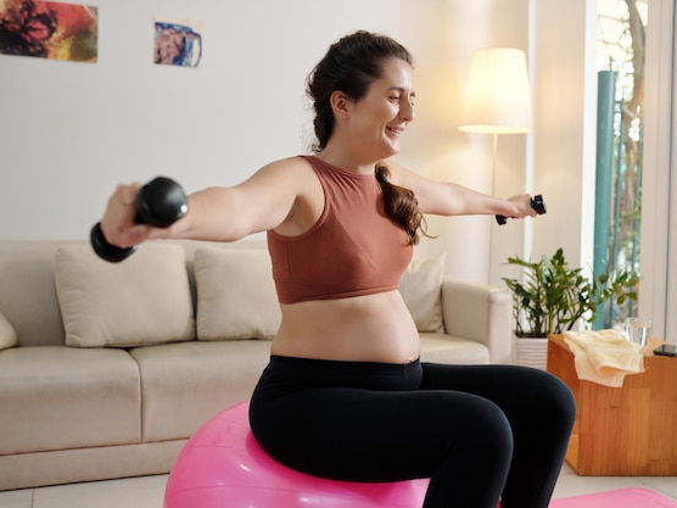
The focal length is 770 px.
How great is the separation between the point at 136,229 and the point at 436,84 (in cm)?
348

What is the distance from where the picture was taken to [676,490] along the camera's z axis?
2.57 meters

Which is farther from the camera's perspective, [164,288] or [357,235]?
[164,288]

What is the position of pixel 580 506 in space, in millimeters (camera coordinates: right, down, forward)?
(735, 766, 2314)

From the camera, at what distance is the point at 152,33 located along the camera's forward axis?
360 centimetres

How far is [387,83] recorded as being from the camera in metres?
1.58

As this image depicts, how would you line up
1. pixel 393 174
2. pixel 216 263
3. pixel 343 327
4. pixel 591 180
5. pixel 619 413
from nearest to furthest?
pixel 343 327 < pixel 393 174 < pixel 619 413 < pixel 216 263 < pixel 591 180

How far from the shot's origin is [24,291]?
10.2 feet

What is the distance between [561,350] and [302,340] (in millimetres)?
1682

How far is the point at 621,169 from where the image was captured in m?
3.84

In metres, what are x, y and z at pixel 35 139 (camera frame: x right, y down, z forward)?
(-1.35, -0.51, 3.43)

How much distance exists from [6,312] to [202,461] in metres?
1.88

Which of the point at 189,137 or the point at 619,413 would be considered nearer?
the point at 619,413

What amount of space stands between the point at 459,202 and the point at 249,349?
1281 mm

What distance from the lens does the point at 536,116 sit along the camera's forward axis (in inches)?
171

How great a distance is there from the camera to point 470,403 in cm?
129

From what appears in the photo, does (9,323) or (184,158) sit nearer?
(9,323)

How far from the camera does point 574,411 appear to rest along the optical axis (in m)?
1.53

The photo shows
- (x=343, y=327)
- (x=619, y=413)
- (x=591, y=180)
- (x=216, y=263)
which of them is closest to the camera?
(x=343, y=327)

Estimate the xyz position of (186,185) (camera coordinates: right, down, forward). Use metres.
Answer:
(-0.73, -0.33, 3.70)

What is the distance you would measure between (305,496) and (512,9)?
3607mm

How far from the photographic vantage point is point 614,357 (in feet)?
8.67

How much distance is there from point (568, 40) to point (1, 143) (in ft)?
9.35
